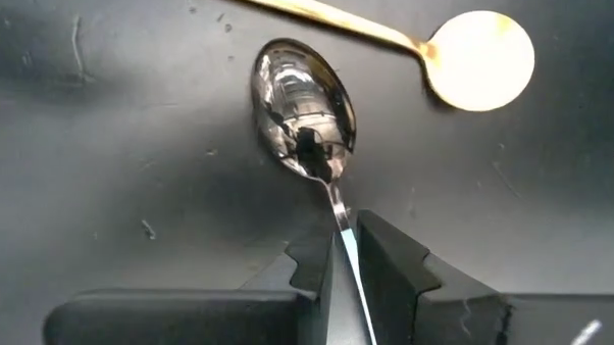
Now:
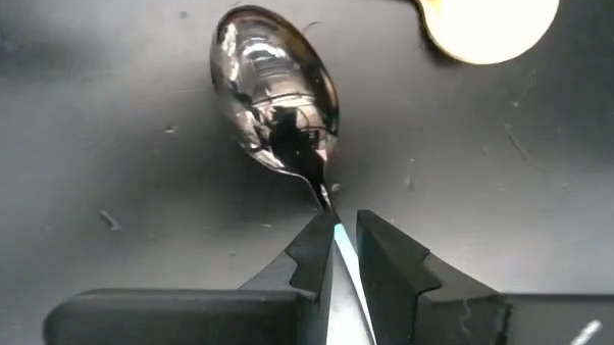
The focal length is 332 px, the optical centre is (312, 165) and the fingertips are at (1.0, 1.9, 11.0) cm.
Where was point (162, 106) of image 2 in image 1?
[206, 131]
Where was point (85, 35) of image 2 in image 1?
[150, 71]
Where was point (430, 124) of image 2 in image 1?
[430, 160]
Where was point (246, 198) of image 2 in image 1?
[269, 216]
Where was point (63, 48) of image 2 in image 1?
[131, 81]
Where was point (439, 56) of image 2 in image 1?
[437, 103]
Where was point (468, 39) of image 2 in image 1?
[462, 90]
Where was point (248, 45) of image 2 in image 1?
[279, 71]
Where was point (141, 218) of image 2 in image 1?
[175, 229]
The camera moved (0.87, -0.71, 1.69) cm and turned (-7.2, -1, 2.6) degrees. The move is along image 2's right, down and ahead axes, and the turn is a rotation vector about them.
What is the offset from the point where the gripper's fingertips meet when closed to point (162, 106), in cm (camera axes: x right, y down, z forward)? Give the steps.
Match in image 1: (206, 131)
Lens distortion: small
With the camera's turn undone = (206, 131) rotated by (7.2, 1, -2.6) degrees = (208, 93)
Disparity in x = 208 − 162 = 46 px
Pixels from centre = 208 − 312 = -104 px
Depth = (focal length × move right − pixels from centre × move ahead) / disparity = (332 × 0.87 − (-104) × 1.69) / 46 = (288.84 − (-175.76)) / 46 = 464.6 / 46 = 10.1 cm
Right of the camera = (x − centre x) × depth / focal length = (162 − 312) × 10.1 / 332 = -4.6 cm
Down from the camera = (y − centre y) × depth / focal length = (106 − 165) × 10.1 / 332 = -1.8 cm
Offset = (right, down, depth) − fingertips = (-4.6, -1.8, 10.1) − (1.0, 1.9, 11.0) = (-5.6, -3.7, -0.9) cm
Would the fingertips close on that exact spot? no
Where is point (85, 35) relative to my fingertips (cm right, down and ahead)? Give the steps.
Match in image 1: (150, 71)
Lens distortion: small
With the camera's turn undone = (150, 71) rotated by (7.2, 1, -2.6) degrees = (145, 33)
Disparity in x = 145 − 85 = 60 px
Pixels from centre = 145 − 312 = -167 px
Depth = (focal length × move right − pixels from centre × move ahead) / disparity = (332 × 0.87 − (-167) × 1.69) / 60 = (288.84 − (-282.23)) / 60 = 571.07 / 60 = 9.5 cm
Right of the camera = (x − centre x) × depth / focal length = (85 − 312) × 9.5 / 332 = -6.5 cm
Down from the camera = (y − centre y) × depth / focal length = (35 − 165) × 9.5 / 332 = -3.7 cm
Offset = (right, down, depth) − fingertips = (-6.5, -3.7, 9.5) − (1.0, 1.9, 11.0) = (-7.5, -5.6, -1.5) cm
Would the fingertips close on that exact spot? no
